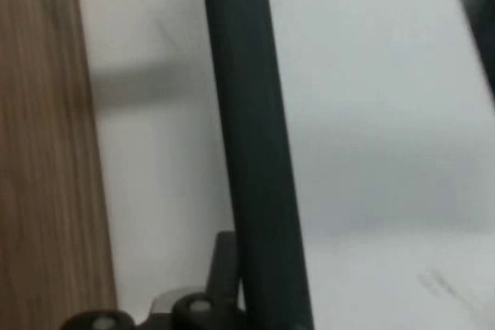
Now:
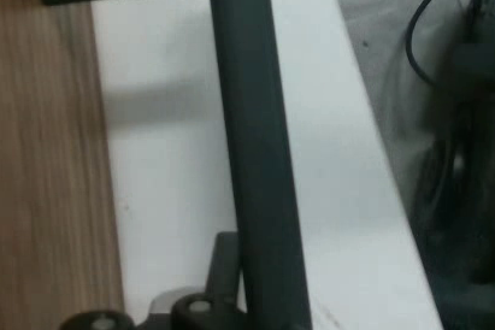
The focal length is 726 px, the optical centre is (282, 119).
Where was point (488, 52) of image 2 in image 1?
out of view
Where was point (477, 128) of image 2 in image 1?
out of view
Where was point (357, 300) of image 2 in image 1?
[470, 263]
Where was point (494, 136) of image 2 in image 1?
out of view
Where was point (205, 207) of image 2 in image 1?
[313, 169]
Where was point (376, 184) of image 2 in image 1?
[489, 145]
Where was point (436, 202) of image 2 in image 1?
hidden
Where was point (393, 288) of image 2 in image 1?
out of view
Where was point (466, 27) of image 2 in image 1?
out of view
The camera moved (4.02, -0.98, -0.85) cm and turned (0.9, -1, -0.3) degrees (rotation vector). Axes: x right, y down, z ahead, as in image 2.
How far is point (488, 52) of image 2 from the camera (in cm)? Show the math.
Match in image 1: out of view, so can't triangulate
Estimated depth ≈ 68.3 cm
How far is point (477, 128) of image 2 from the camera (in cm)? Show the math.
Match in image 1: out of view, so can't triangulate
Estimated depth ≈ 67.6 cm
